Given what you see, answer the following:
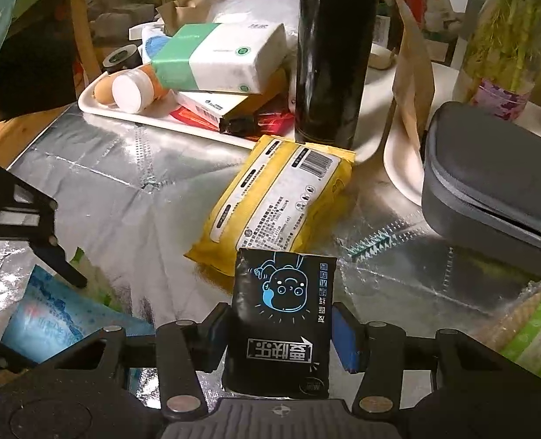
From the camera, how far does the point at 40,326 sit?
0.202 m

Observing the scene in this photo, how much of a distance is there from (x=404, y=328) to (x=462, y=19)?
65.7 cm

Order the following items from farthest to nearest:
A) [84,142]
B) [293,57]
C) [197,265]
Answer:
[84,142] → [293,57] → [197,265]

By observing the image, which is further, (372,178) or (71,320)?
(372,178)

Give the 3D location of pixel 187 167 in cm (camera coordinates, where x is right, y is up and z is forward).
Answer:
(-8.7, 5.4, 33.5)

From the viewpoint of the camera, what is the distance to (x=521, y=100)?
29.9 cm

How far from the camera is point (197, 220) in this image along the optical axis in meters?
0.298

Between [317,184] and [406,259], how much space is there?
0.100m

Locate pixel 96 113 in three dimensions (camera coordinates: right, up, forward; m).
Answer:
(-0.240, 0.147, 0.391)

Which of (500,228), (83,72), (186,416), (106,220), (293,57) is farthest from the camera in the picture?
(83,72)

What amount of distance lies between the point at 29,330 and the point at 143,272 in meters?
0.117

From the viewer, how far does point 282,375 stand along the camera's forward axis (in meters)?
0.123

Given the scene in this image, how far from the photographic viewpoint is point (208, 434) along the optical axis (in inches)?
1.80

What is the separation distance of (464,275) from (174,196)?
28.2cm

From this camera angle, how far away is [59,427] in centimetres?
4.1

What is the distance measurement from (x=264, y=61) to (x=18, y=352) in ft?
1.147

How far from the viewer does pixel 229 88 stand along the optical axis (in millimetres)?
330

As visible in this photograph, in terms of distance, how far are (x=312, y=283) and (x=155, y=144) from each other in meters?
0.291

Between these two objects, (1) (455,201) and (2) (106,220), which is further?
(2) (106,220)

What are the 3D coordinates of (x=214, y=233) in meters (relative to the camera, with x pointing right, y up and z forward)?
(-0.042, -0.011, 0.246)

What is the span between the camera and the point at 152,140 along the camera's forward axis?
1.190ft

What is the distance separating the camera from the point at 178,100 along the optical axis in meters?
0.382
